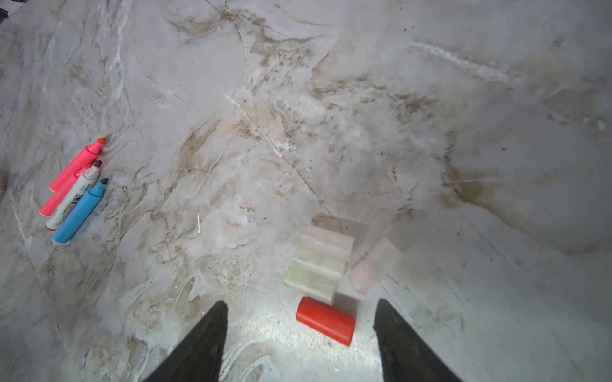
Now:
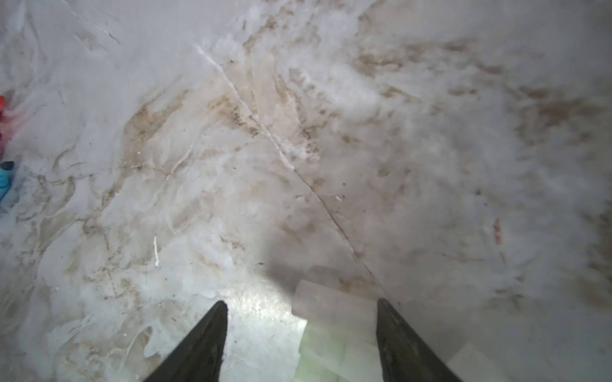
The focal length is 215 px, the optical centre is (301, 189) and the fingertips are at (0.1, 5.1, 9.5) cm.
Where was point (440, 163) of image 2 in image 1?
[361, 140]
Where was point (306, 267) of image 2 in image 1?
[292, 215]
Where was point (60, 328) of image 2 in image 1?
[129, 292]
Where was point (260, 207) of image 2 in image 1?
[263, 182]
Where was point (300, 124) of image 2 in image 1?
[284, 130]
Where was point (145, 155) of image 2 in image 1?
[193, 162]
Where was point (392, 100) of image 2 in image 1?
[333, 110]
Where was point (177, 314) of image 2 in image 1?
[212, 263]
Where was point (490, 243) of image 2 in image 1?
[392, 181]
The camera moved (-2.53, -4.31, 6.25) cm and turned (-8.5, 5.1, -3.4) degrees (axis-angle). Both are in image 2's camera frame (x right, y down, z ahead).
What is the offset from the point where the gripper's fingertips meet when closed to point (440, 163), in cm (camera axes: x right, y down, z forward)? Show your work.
Same point in image 1: (361, 140)
Lens distortion: small
With the camera's turn undone = (361, 140) rotated by (8.5, -5.1, 3.4) degrees = (347, 110)
Parallax in x = 347 - 440 = -93 px
Pixels from centre = 347 - 301 = 46 px
Depth = (focal length × move right - pixels from centre × move ahead) / parallax = (215 × (-2.53) - 46 × 6.25) / (-93) = (-543.95 - 287.5) / (-93) = -831.45 / (-93) = 8.9 cm
Right of the camera = (x - centre x) × depth / focal length = (440 - 301) × 8.9 / 215 = 5.8 cm
Down from the camera = (y - centre y) × depth / focal length = (163 - 189) × 8.9 / 215 = -1.1 cm
From the fingertips = (right, down, depth) - fingertips = (5.8, -1.1, 8.9) - (0.1, 5.1, 9.5) = (5.7, -6.2, -0.6) cm
Would the fingertips close on that exact spot? no
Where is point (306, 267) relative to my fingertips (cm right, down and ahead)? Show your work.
Same point in image 1: (292, 215)
Lens distortion: small
With the camera's turn undone = (292, 215) rotated by (8.5, -5.1, 3.4) degrees = (272, 182)
Parallax in y = 182 - 267 = -85 px
Pixels from centre = 182 - 189 = -7 px
Depth = (focal length × move down - pixels from centre × move ahead) / parallax = (215 × (-4.31) - (-7) × 6.25) / (-85) = (-926.65 - (-43.75)) / (-85) = -882.9 / (-85) = 10.4 cm
Right of the camera ≈ 0.2 cm
Down from the camera ≈ 3.5 cm
From the fingertips = (right, down, depth) - fingertips = (0.2, 3.5, 10.4) - (0.1, 5.1, 9.5) = (0.1, -1.6, 0.9) cm
Would the fingertips close on that exact spot? maybe
